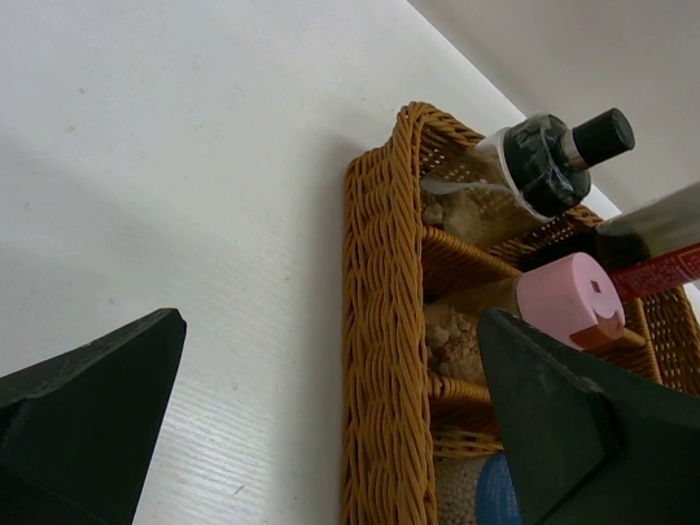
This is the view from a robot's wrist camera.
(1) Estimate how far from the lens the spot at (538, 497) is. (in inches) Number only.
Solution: 4.1
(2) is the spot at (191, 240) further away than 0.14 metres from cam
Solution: Yes.
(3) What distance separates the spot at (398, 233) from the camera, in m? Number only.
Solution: 0.263
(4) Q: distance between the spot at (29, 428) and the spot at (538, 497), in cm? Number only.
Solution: 9.7
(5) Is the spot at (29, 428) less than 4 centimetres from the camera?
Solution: No.
